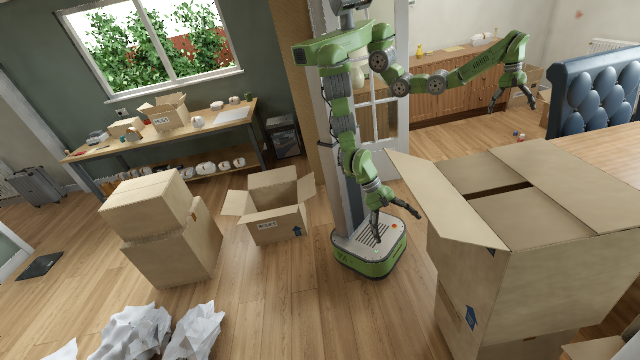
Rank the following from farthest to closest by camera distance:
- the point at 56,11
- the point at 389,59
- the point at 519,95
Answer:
the point at 519,95 > the point at 56,11 > the point at 389,59

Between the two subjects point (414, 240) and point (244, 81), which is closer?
point (414, 240)

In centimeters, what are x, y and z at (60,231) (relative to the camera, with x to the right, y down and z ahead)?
(-304.5, 60.4, 314.6)

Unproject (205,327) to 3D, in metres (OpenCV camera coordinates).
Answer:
(-0.704, 0.907, 1.650)

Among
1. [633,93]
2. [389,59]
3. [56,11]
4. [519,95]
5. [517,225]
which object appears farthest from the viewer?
[519,95]

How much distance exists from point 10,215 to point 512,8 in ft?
23.236

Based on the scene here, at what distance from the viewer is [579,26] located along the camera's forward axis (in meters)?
2.987

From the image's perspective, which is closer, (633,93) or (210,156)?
(633,93)

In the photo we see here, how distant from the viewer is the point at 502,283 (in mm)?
793

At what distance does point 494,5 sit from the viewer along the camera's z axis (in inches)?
124.19

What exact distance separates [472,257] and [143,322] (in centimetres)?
198.0

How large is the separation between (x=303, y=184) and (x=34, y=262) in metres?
2.898

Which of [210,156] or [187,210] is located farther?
[210,156]

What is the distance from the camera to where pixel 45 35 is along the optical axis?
2900mm

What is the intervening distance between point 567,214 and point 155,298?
2536mm

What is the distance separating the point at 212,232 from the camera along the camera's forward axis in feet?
7.613

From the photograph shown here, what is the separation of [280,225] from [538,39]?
397.3cm

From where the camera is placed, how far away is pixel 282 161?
137.91 inches

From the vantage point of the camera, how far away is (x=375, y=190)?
821 mm

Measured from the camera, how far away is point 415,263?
1911 millimetres

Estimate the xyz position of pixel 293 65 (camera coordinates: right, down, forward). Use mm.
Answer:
(-218, -943, 2208)

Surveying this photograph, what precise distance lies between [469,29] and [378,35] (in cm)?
280.8

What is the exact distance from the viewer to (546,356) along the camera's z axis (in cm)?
118.5
